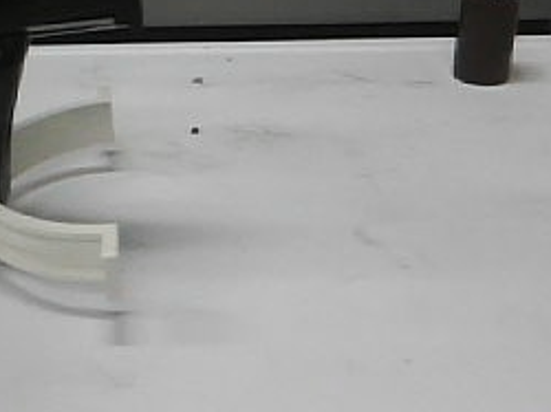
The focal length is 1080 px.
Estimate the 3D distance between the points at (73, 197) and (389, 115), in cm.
17.7
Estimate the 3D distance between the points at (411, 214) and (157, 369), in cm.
15.2
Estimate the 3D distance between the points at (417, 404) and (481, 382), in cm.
2.6
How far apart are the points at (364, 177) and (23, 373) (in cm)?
20.2
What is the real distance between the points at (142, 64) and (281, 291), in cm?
24.3
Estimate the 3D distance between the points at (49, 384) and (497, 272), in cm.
18.4
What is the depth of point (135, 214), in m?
0.473
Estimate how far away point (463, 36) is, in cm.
58.3
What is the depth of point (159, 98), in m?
0.590
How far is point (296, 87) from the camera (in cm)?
59.8
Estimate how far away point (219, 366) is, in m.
0.377
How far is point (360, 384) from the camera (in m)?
0.368
